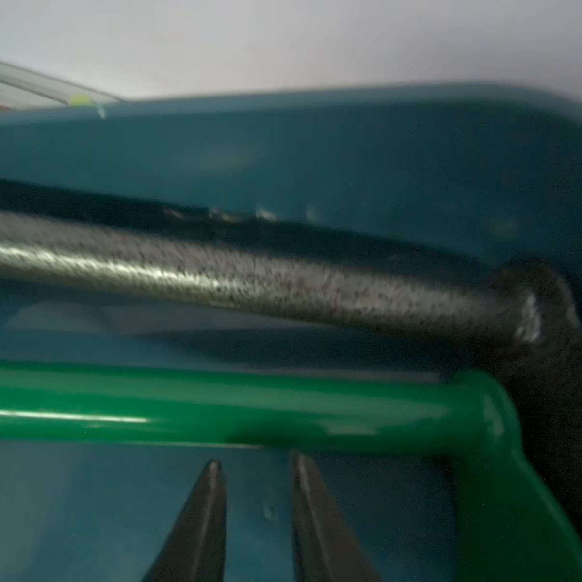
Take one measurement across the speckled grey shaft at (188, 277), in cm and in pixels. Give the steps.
Actual size: about 2.0 cm
Edges: (185, 302), (194, 242)
Size in the image = sqrt((194 - 185)^2 + (302 - 242)^2) = 61 px
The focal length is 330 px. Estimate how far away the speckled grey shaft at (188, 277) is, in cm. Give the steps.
Depth = focal length * actual size / size in the image = 330 * 2.0 / 61 = 10.8 cm
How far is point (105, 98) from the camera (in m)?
0.24
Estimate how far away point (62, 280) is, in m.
0.11
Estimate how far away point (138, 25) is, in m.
0.17
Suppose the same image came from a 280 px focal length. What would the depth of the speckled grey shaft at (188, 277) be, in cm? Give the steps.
Depth = focal length * actual size / size in the image = 280 * 2.0 / 61 = 9.2 cm
